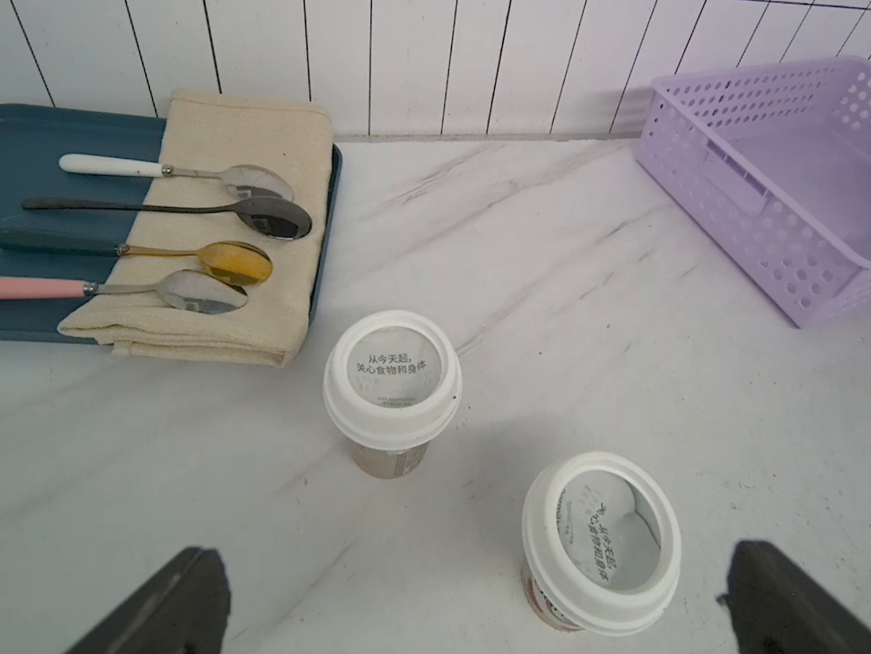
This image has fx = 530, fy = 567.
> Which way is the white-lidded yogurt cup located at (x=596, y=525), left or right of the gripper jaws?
Right.
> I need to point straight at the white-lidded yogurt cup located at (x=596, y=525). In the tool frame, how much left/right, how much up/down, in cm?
Right: 6.2 cm and down: 12.2 cm.
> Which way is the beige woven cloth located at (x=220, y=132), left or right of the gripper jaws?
Left.
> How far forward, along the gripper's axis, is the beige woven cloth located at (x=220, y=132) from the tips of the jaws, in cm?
38.7 cm.
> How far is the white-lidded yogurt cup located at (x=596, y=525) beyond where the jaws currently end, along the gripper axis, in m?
0.103 m.
